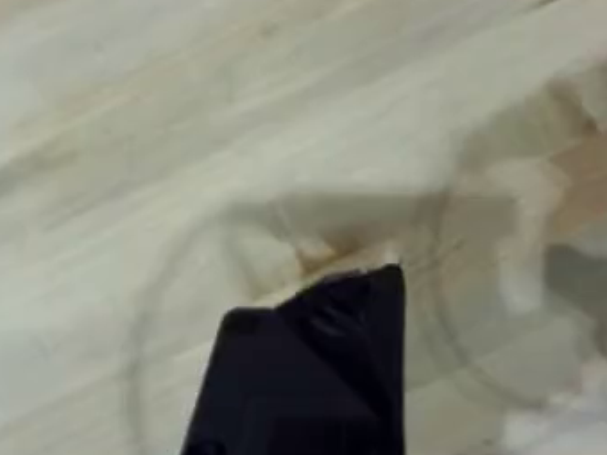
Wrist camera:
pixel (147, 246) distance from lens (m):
0.403
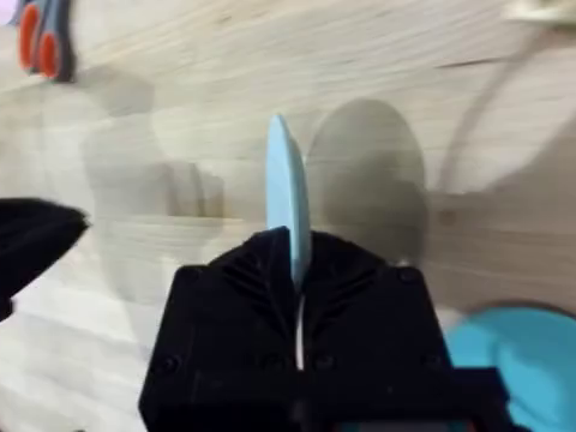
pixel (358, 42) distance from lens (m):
0.261
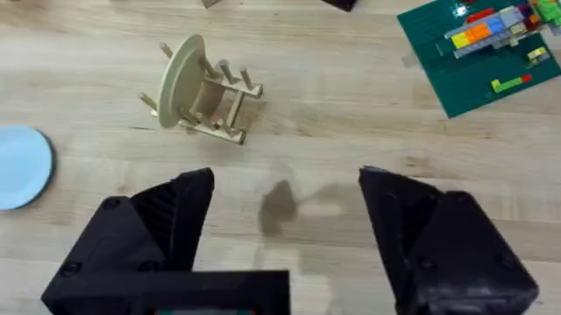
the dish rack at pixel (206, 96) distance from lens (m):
0.439
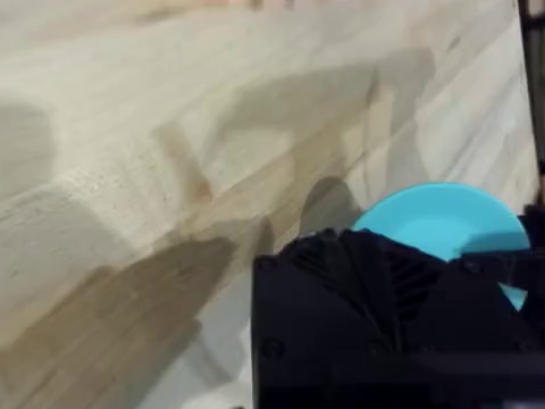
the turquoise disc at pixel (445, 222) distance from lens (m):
0.253
